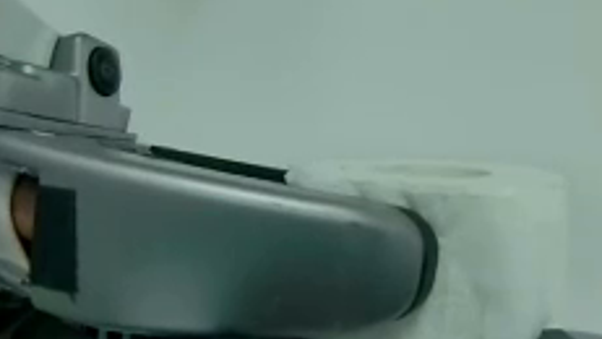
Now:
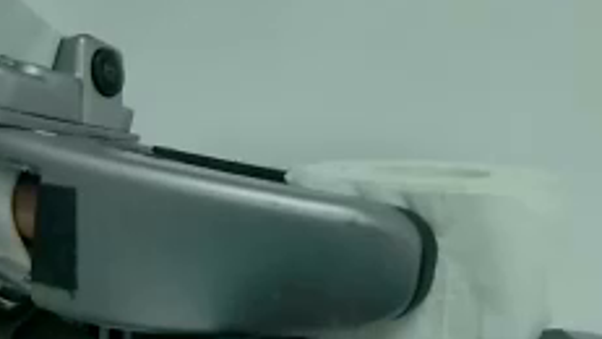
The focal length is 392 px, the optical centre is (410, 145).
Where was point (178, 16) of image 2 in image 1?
[232, 23]
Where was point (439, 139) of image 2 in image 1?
[454, 101]
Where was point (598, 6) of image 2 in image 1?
out of view
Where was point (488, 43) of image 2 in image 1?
[490, 16]
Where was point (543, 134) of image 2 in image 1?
[536, 88]
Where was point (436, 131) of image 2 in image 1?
[452, 95]
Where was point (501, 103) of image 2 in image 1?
[502, 66]
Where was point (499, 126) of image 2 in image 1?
[501, 85]
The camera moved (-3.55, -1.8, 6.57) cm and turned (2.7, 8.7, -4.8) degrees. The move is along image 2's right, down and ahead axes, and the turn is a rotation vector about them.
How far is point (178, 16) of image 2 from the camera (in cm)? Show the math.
Same point in image 1: (232, 23)
Lens distortion: too large to triangulate
Depth ~ 62.6 cm
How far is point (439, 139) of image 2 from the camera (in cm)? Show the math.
Same point in image 1: (454, 101)
Lens distortion: small
Without the rotation = (454, 101) rotated by (-2.7, -8.7, 4.8) degrees = (397, 121)
Shift in x = 397 - 439 = -42 px
Pixels from centre = 397 - 410 = -13 px
Depth = (focal length * move right - pixels from centre * move ahead) / shift = (392 * (-3.55) - (-13) * 6.57) / (-42) = (-1391.6 - (-85.41)) / (-42) = -1306.19 / (-42) = 31.1 cm
